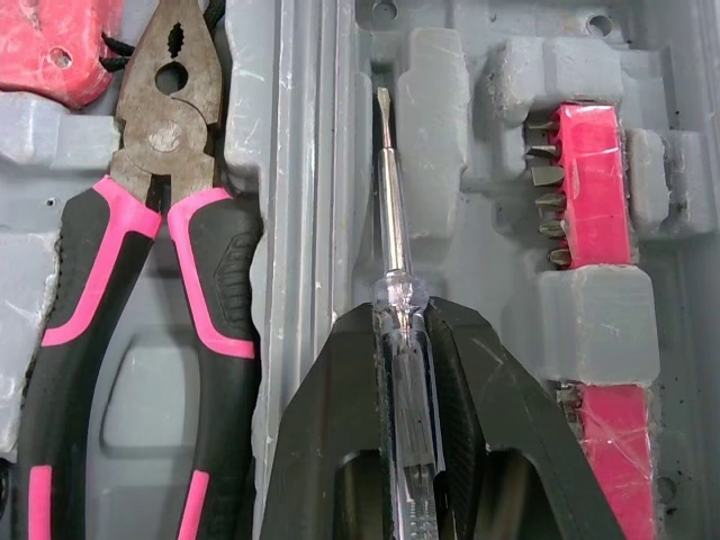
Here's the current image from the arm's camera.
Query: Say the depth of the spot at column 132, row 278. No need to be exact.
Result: Roughly 110 mm.
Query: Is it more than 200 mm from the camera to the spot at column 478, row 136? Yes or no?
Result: No.
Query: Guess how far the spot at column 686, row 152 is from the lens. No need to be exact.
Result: Roughly 126 mm.
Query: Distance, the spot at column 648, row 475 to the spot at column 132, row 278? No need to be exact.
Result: Roughly 139 mm.
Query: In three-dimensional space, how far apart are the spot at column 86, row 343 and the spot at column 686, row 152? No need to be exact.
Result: Roughly 169 mm.
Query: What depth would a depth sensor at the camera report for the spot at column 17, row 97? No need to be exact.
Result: Roughly 114 mm.
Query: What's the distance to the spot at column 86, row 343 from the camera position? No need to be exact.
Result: Roughly 104 mm.
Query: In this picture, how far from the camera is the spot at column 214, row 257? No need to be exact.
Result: Roughly 107 mm.
